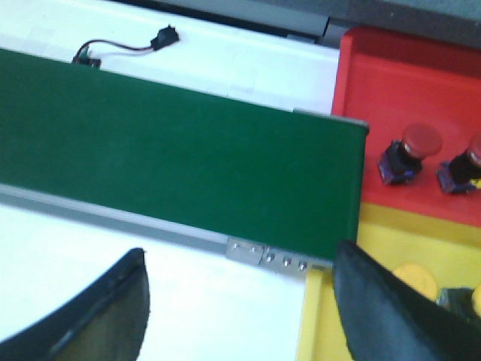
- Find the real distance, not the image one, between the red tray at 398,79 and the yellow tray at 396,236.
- About 0.220 m
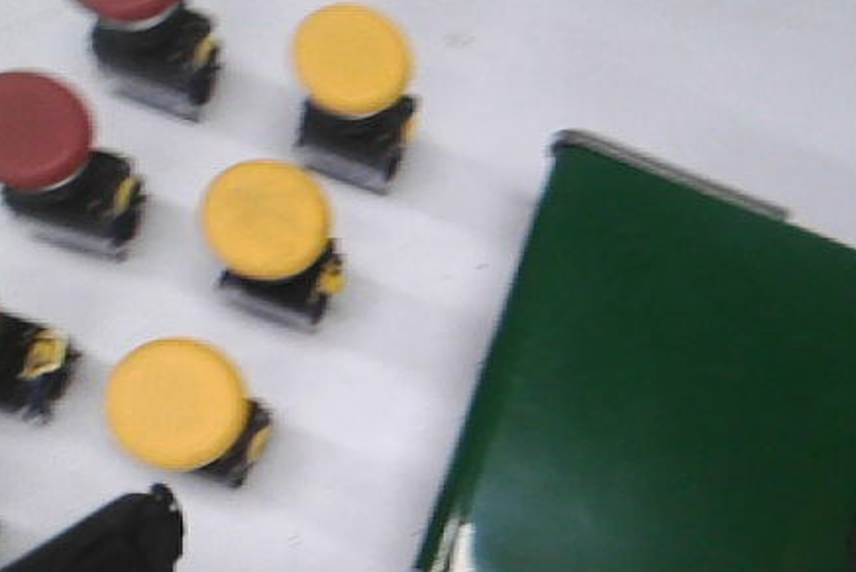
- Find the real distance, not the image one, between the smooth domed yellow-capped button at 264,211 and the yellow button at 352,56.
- About 0.059 m
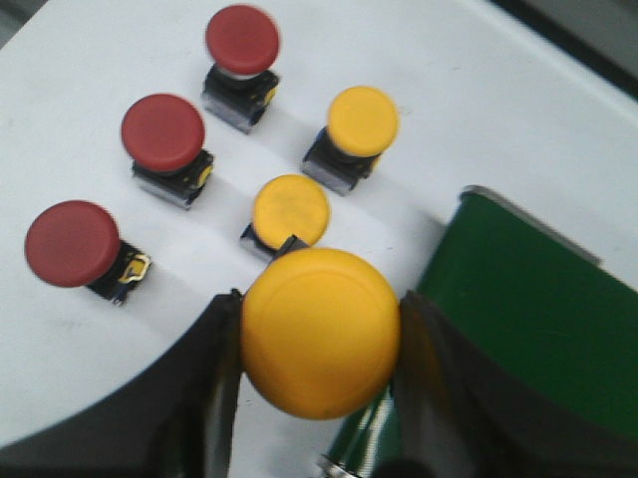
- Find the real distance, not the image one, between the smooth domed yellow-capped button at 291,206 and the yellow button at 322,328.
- About 0.124 m
